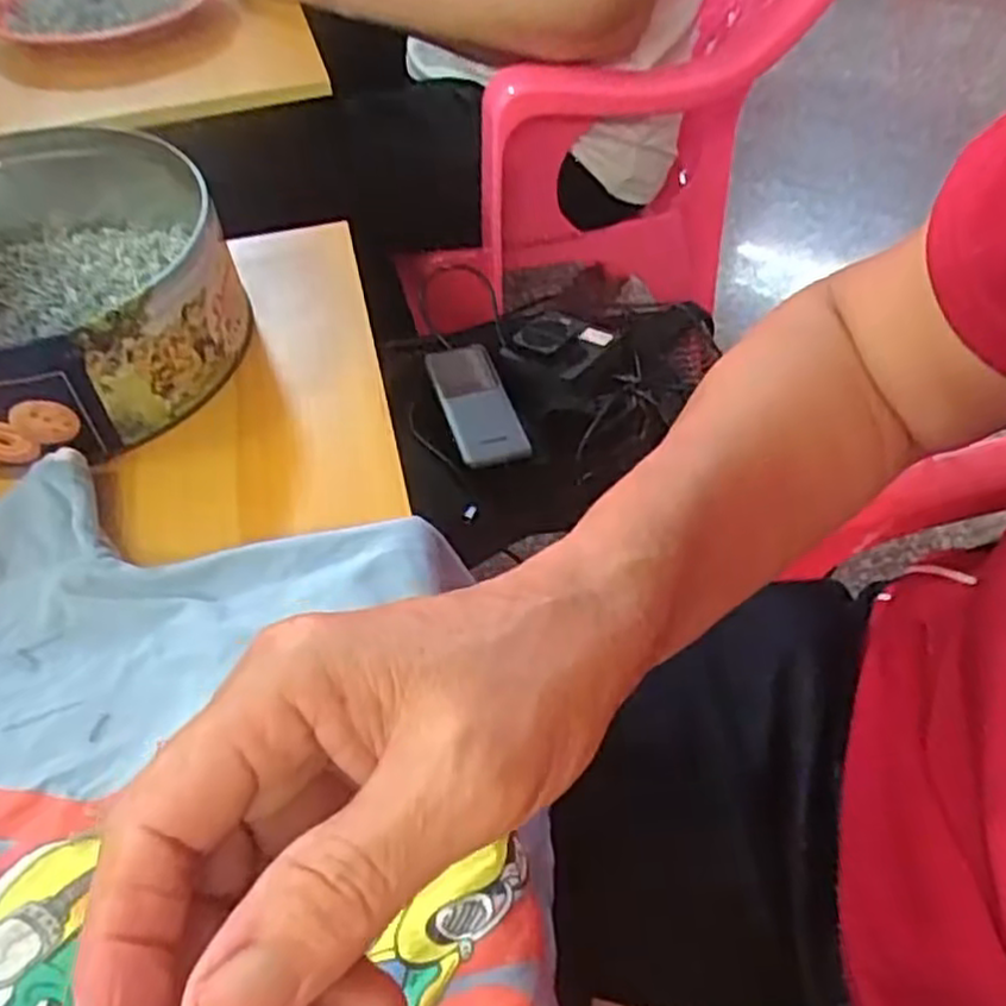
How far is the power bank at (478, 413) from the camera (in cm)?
65.9
